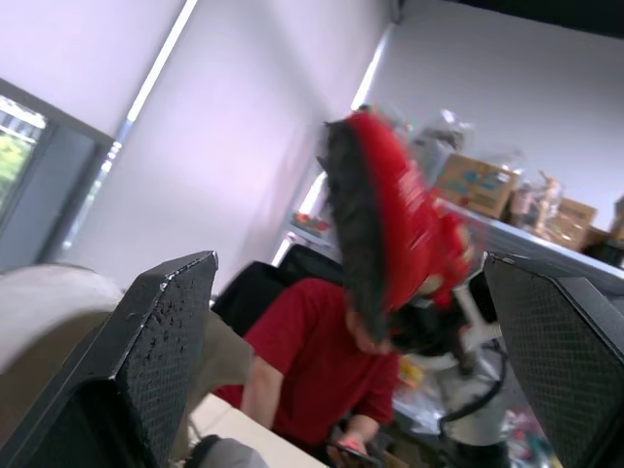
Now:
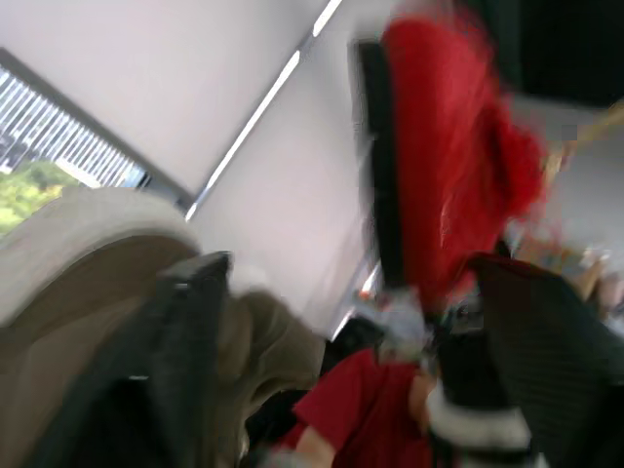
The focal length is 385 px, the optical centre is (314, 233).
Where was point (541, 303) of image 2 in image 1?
on the gripper
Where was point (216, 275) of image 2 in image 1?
on the gripper
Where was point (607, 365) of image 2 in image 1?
on the gripper
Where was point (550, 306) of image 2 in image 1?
on the gripper
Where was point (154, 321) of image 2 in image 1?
on the gripper
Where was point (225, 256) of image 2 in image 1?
on the gripper
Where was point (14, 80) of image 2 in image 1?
out of view
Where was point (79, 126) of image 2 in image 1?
out of view
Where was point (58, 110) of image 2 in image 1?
out of view
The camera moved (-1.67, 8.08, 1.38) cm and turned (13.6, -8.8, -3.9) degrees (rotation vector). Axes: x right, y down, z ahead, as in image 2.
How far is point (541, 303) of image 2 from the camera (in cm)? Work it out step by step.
Same point in image 1: it moves with the camera, so can't triangulate
Depth ≈ 7.6 cm
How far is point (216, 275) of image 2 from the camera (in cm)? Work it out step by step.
Same point in image 1: it moves with the camera, so can't triangulate
Depth ≈ 9.7 cm
